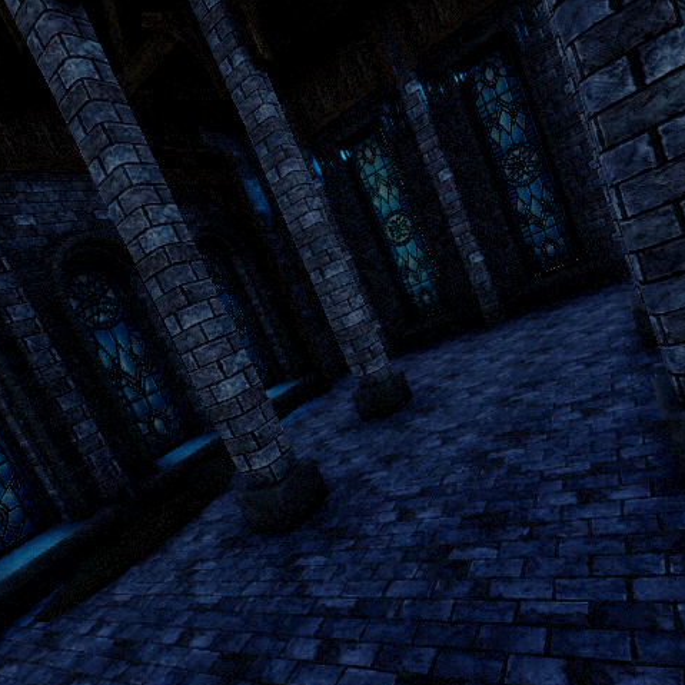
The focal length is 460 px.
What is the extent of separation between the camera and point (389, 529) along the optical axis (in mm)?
3895

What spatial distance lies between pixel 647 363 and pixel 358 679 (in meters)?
4.53

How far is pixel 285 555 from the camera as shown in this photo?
4.19 meters

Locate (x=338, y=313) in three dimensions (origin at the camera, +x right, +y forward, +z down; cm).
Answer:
(-8, 730, -42)

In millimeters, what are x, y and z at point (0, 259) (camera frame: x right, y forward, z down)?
(-5020, 6671, -1195)

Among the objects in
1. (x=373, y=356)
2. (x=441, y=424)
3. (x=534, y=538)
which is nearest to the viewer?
(x=534, y=538)

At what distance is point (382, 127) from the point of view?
1119 cm

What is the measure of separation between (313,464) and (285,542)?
3.12ft

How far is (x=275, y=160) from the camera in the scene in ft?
23.3

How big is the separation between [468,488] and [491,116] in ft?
29.7

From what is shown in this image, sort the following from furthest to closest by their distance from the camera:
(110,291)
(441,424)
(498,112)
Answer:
(498,112) → (110,291) → (441,424)

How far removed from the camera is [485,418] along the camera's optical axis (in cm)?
552

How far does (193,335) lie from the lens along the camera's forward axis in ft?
15.1

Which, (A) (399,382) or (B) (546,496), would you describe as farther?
(A) (399,382)

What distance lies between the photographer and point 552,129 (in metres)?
9.82

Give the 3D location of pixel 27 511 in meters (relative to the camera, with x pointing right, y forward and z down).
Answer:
(-4.52, 6.19, 2.43)

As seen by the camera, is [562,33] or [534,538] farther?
[534,538]

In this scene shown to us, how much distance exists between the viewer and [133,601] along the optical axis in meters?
4.54

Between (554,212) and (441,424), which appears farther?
(554,212)

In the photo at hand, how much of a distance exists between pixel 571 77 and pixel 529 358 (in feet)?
11.8

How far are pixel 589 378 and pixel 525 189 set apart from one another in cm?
640

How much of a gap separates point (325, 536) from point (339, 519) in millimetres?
278

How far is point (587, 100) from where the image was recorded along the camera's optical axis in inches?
111
